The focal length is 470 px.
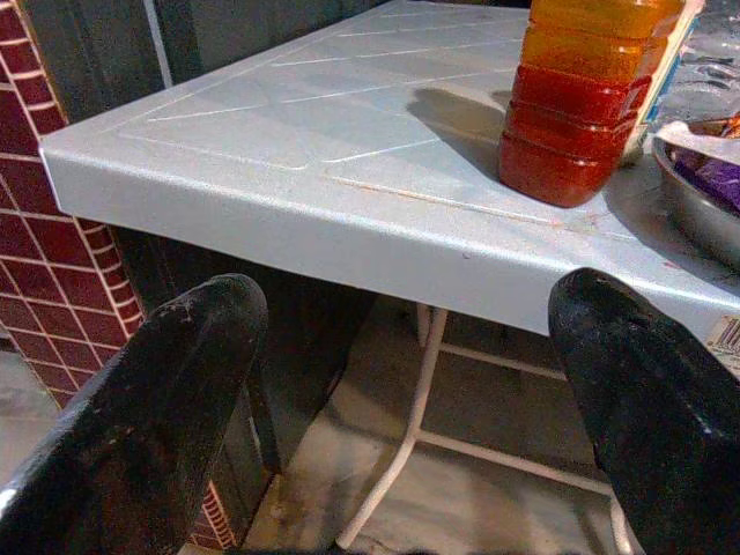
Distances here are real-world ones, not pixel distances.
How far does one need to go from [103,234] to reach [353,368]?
2.403 feet

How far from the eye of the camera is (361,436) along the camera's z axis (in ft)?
2.96

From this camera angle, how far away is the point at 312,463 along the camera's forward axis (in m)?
0.86

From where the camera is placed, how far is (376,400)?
0.97m

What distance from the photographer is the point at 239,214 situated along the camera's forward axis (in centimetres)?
24.2

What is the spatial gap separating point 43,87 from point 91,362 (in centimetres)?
26.7

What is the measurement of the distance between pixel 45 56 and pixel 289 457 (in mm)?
729

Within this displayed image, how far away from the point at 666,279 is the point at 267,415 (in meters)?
0.64

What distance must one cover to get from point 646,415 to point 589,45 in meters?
0.19

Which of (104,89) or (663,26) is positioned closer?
(663,26)

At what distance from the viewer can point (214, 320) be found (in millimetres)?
77

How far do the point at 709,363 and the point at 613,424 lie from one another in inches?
0.70

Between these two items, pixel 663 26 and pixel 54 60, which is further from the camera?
pixel 54 60

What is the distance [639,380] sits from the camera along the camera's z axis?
2.67 inches

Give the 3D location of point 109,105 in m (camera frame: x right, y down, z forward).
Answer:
(-0.195, -0.126, 0.345)

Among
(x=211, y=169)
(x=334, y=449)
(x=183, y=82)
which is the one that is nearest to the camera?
(x=211, y=169)

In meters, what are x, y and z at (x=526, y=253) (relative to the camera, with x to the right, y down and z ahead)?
(0.067, -0.010, 0.207)

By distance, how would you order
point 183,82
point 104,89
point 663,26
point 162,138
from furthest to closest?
point 183,82 > point 104,89 > point 162,138 > point 663,26

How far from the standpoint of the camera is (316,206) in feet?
0.75

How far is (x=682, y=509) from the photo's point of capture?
0.199ft

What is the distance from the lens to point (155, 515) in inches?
2.42

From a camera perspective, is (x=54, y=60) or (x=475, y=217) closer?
(x=475, y=217)

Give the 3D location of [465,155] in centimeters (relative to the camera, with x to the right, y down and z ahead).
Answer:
(5.6, -7.4, 28.7)
